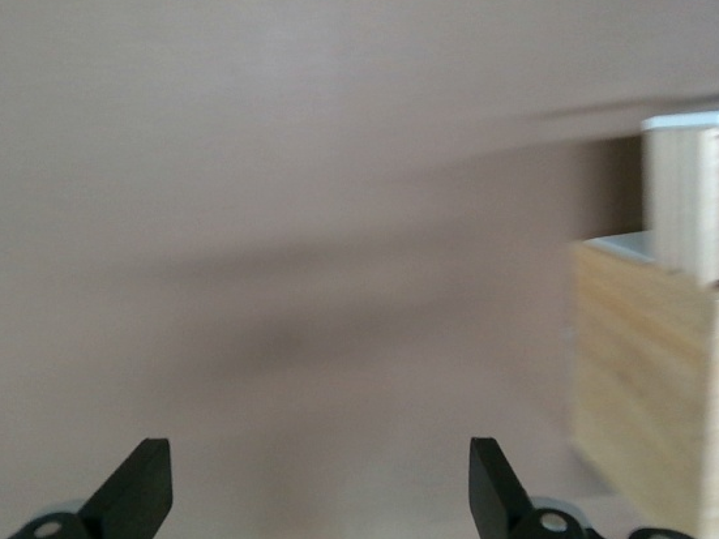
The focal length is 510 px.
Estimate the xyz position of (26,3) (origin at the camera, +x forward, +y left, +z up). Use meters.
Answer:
(0.421, 0.285, 0.228)

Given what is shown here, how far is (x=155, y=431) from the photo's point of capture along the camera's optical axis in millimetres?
541

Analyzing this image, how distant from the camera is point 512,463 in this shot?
61.7cm

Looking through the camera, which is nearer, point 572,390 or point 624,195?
point 624,195

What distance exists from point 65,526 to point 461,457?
558 millimetres

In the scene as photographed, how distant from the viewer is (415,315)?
55.0cm

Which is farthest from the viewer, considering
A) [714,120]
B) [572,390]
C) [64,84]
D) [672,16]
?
[572,390]

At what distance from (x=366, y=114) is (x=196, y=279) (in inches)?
9.26

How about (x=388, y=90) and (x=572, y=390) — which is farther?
(x=572, y=390)

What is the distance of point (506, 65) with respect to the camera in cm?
49.1

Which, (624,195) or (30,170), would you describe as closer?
(30,170)

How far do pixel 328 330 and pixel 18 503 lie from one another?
0.383 meters

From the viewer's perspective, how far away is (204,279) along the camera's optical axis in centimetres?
50.8

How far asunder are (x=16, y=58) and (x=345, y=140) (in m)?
0.298

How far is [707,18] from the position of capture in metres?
0.510

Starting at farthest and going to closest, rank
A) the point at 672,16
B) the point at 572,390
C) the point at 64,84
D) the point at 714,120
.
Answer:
1. the point at 572,390
2. the point at 672,16
3. the point at 64,84
4. the point at 714,120

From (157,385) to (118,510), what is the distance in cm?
44.4

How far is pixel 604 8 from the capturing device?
1.610 feet

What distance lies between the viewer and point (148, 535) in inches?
5.29

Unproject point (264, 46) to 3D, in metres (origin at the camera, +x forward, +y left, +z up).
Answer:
(0.457, 0.087, 0.205)

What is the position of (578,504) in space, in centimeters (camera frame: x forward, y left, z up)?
(64.7, -27.8, -29.8)

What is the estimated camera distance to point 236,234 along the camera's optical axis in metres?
0.501

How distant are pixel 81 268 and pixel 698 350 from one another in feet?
1.808
